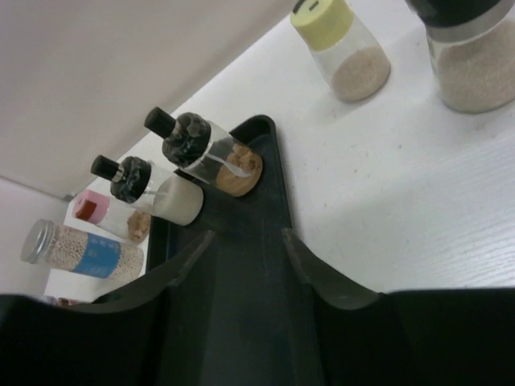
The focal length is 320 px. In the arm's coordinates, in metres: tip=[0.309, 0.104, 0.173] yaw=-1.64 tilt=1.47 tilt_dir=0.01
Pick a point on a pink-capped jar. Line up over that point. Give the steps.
Pink-capped jar: at (96, 209)
Where the gripper would land: (381, 298)
Offset right in the picture ≈ -0.348 m
Offset up in the picture ≈ 0.171 m
Picture right, in the arm's axes = (cos(yaw), sin(yaw)) = (cos(-1.64), sin(-1.64)) = (-0.069, -0.998)
Picture up, in the arm's axes = (-sin(yaw), cos(yaw)) = (0.998, -0.069)
Move = offset right × picture right + offset up × picture up = -0.348 × (-0.069, -0.998) + 0.171 × (0.998, -0.069) = (0.195, 0.336) m
New position = tip + move = (0.309, 0.104) + (0.195, 0.336) = (0.504, 0.440) m
Length of the move = √(0.195² + 0.336²) = 0.388 m
Lined up before the move (within 0.02 m)? 0.388 ≥ 0.02, so no
